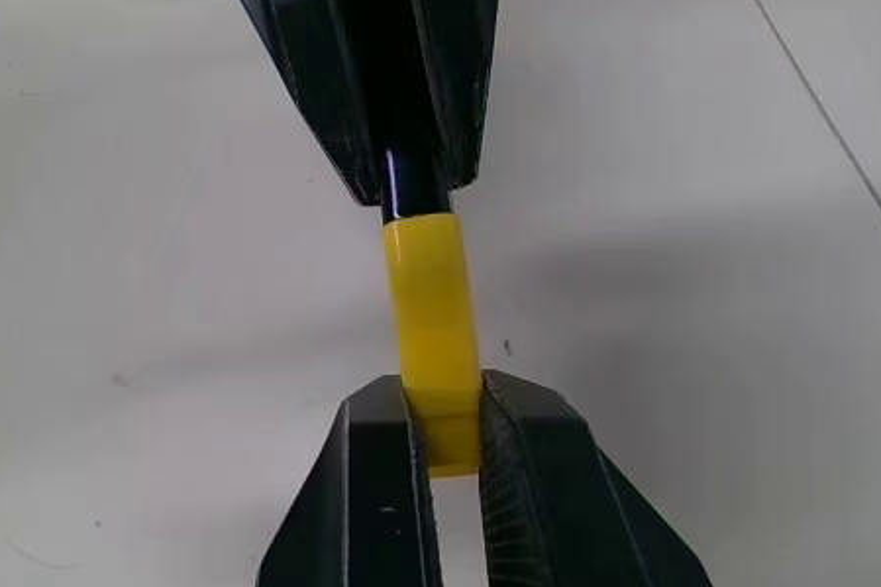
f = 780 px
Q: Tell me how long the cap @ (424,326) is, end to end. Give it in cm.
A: ~3.1 cm
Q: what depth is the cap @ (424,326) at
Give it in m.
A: ~0.092 m
